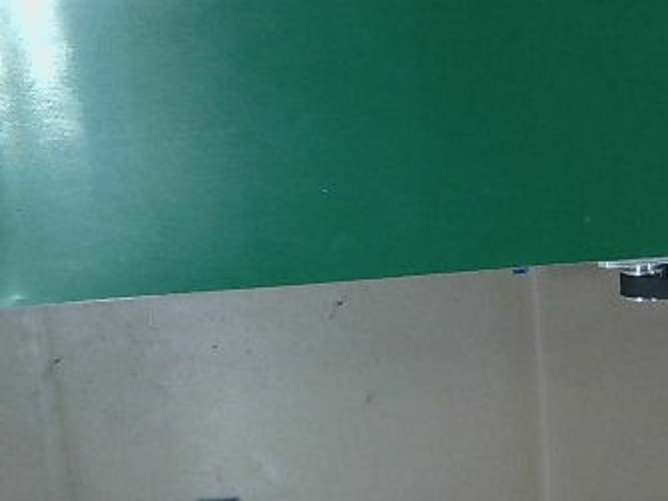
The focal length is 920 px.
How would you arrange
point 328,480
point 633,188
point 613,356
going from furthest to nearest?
point 328,480, point 613,356, point 633,188

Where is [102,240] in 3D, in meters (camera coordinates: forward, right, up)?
(0.401, -0.095, 0.005)

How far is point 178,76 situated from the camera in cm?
38.2

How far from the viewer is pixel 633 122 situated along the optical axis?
36.2cm

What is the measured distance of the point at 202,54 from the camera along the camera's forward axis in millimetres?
378

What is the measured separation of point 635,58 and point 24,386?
13.58 inches

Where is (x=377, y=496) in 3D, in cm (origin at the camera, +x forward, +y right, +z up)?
(49.3, 2.4, -12.7)

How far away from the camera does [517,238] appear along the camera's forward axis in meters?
0.379

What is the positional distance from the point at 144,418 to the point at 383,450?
124mm

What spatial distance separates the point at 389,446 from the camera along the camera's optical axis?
48.6 cm

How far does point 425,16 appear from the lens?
1.191 feet

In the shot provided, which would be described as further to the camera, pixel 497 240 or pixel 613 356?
pixel 613 356

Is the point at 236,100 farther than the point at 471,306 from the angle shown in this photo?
No

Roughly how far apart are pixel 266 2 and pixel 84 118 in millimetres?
89

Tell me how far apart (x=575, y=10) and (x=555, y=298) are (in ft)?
0.519

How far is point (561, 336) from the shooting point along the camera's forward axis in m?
0.461

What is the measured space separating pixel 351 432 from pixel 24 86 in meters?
0.230

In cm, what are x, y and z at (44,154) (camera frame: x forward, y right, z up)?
(39.6, -11.8, 4.0)

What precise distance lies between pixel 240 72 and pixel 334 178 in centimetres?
5.7

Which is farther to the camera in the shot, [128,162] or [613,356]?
[613,356]

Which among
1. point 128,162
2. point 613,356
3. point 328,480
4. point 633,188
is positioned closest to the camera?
point 633,188

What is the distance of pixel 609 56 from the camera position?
1.173 feet

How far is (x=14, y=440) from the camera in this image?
1.674 ft
